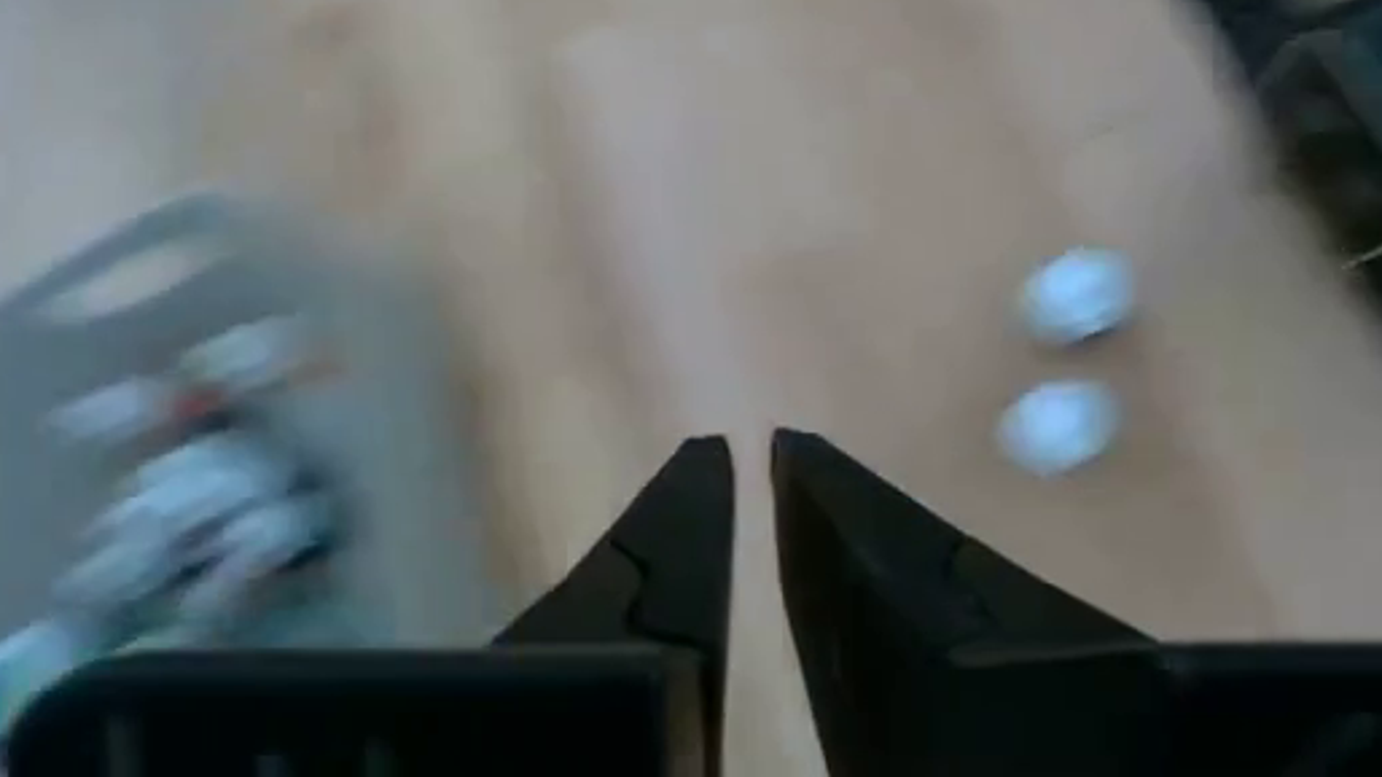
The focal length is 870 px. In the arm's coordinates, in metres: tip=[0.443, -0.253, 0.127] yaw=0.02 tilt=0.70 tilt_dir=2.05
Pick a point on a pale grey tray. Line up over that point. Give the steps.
Pale grey tray: pixel (22, 485)
Going straight down, the gripper lands at: (876, 498)
Error right in the picture ≈ -0.270 m
Error up in the picture ≈ 0.005 m
Picture right, in the arm's axes = (cos(yaw), sin(yaw)) = (cos(0.02), sin(0.02)) = (1.000, 0.020)
Picture up, in the arm's axes = (-sin(yaw), cos(yaw)) = (-0.020, 1.000)
Move = error right × picture right + error up × picture up = -0.270 × (1.000, 0.020) + 0.005 × (-0.020, 1.000) = (-0.270, 0.000) m
Goal = tip + move = (0.443, -0.253) + (-0.270, 0.000) = (0.173, -0.253) m
Length of the move = √((-0.270)² + 0.000²) = 0.270 m
Lined up before moving (within 0.02 m)? 0.270 ≥ 0.02, so no
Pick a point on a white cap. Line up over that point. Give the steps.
White cap: pixel (1063, 418)
Going straight down, the gripper lands at: (876, 498)
Error right in the picture ≈ 0.046 m
Error up in the picture ≈ 0.018 m
Picture right, in the arm's axes = (cos(yaw), sin(yaw)) = (cos(0.02), sin(0.02)) = (1.000, 0.020)
Picture up, in the arm's axes = (-sin(yaw), cos(yaw)) = (-0.020, 1.000)
Move = error right × picture right + error up × picture up = 0.046 × (1.000, 0.020) + 0.018 × (-0.020, 1.000) = (0.046, 0.019) m
Goal = tip + move = (0.443, -0.253) + (0.046, 0.019) = (0.489, -0.234) m
Length of the move = √(0.046² + 0.019²) = 0.050 m
Lined up before moving (within 0.02 m)? 0.050 ≥ 0.02, so no
